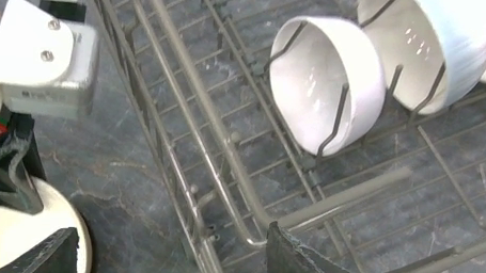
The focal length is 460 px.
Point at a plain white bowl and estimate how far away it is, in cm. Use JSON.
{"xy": [309, 84], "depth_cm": 39.6}
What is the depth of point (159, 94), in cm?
45.7
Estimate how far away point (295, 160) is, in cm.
42.4
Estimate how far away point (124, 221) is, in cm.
41.3
